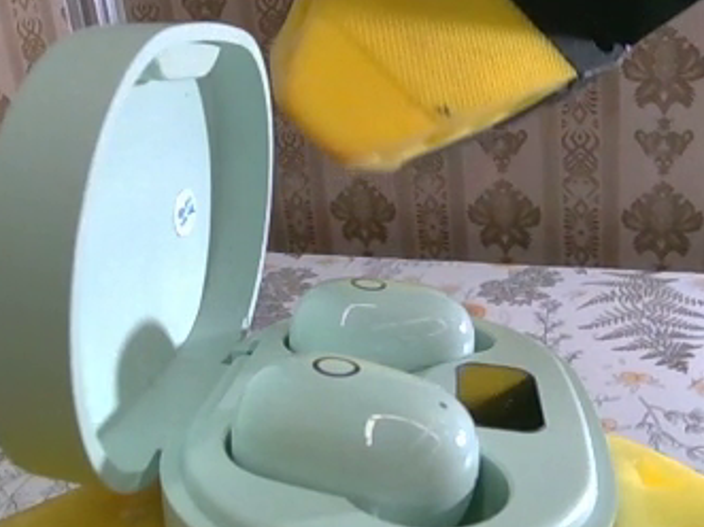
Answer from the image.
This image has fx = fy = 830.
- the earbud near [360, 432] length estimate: 2.0 cm.
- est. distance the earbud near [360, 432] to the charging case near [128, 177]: 3.2 cm.
